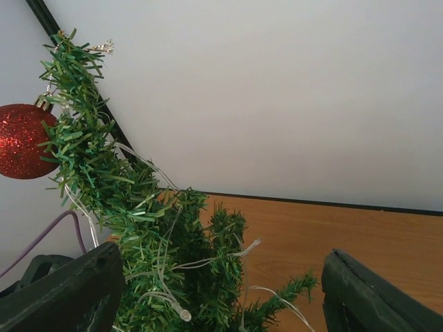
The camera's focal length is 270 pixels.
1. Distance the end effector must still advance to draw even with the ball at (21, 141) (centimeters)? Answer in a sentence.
For the fingertips to be even with the ball at (21, 141), the arm must advance 7.7 centimeters.
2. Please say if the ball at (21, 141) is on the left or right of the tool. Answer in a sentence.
In this image, the ball at (21, 141) sits on the gripper's left.
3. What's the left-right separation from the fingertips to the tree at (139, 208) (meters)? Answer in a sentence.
The horizontal offset in the image from the tool tip to the tree at (139, 208) is 0.061 meters left.
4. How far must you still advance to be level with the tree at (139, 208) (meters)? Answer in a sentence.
The axial distance from the jaws to the tree at (139, 208) is 0.086 meters.
